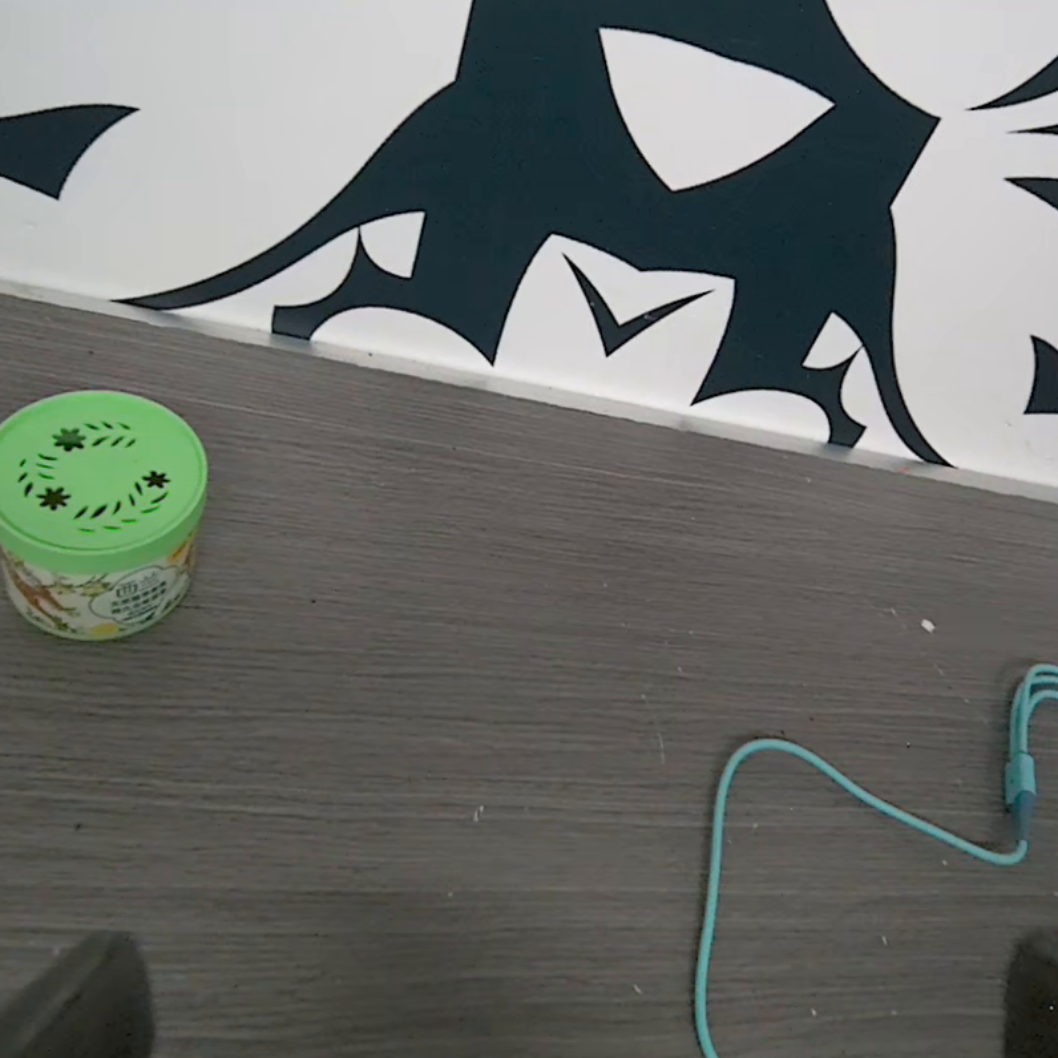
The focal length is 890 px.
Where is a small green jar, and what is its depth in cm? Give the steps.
Location: (87, 468)
Edge pixels: (93, 391), (93, 639)
Span in pixels = 639 - 391 = 248 px
True span: about 8.1 cm
Distance from the camera = focal length * true span / span in pixels = 890 * 8.1 / 248 = 29.1 cm
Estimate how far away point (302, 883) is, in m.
0.285
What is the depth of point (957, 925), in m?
0.357
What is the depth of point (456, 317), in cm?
47.9
